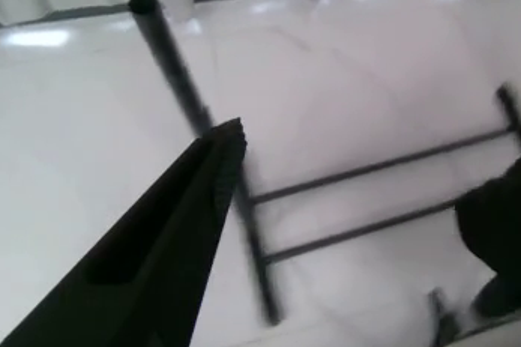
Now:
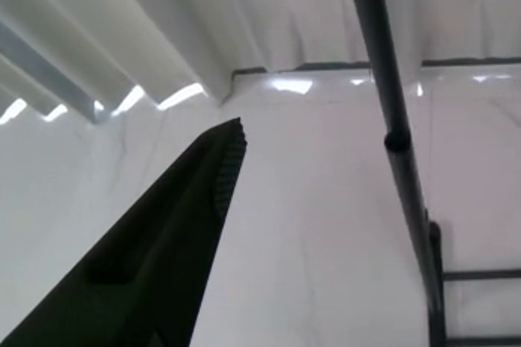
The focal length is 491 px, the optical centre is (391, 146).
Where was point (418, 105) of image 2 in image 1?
[197, 42]
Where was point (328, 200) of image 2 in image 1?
[113, 154]
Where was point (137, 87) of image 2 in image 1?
out of view
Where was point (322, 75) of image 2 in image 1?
[78, 24]
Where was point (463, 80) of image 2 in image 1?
[241, 11]
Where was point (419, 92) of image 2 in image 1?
[197, 29]
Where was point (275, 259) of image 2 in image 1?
[61, 228]
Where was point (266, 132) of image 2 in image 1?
[17, 91]
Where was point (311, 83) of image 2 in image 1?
[66, 33]
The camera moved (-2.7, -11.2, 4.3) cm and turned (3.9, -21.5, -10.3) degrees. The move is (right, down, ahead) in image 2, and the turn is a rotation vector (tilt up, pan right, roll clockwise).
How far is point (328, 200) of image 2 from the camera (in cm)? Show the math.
In image 1: (113, 154)
Lens distortion: small
With the camera's turn undone = (113, 154) rotated by (-3.9, 21.5, 10.3) degrees = (321, 156)
Disparity in y = 156 − 200 = -44 px
Pixels from centre = 156 − 146 = 10 px
Depth = (focal length × move down − pixels from centre × move ahead) ÷ disparity = (491 × (-11.2) − 10 × 4.3) ÷ (-44) = (-5499.2 − 43) ÷ (-44) = -5542.2 ÷ (-44) = 126.0 cm
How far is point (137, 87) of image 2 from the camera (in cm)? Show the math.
In image 1: out of view, so can't triangulate
Depth by eye ≈ 145.4 cm
